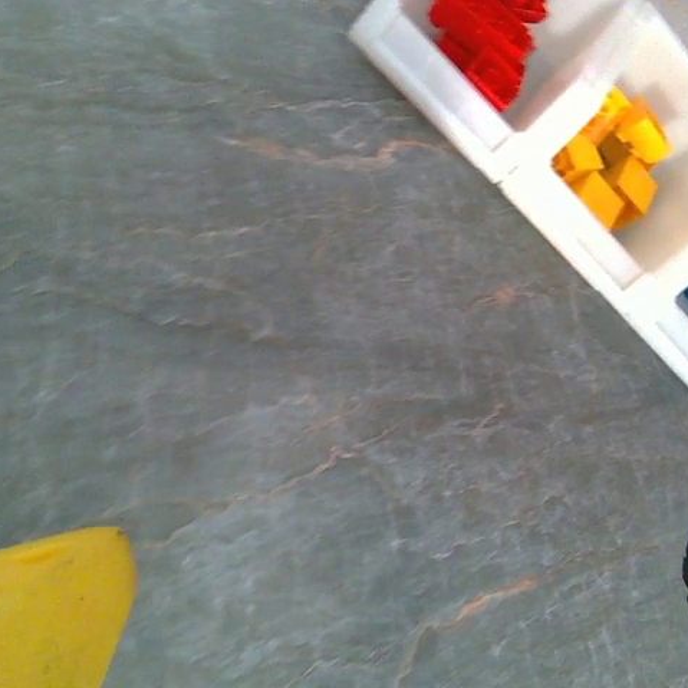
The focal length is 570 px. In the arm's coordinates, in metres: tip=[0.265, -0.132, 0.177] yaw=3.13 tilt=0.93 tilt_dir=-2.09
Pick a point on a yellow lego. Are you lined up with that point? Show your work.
Yellow lego: pixel (592, 188)
Going straight down, the gripper lands at: (188, 543)
Gap right in the picture ~ 0.225 m
Gap up in the picture ~ 0.221 m
Picture right, in the arm's axes = (cos(yaw), sin(yaw)) = (cos(3.13), sin(3.13)) = (-1.000, 0.012)
Picture up, in the arm's axes = (-sin(yaw), cos(yaw)) = (-0.012, -1.000)
Move = gap right * picture right + gap up * picture up = 0.225 * (-1.000, 0.012) + 0.221 * (-0.012, -1.000) = (-0.228, -0.218) m
New position = tip + move = (0.265, -0.132) + (-0.228, -0.218) = (0.037, -0.350) m
Distance to move = sqrt((-0.228)**2 + (-0.218)**2) = 0.315 m
Lined up (within 0.02 m)? 0.315 >= 0.02, so no
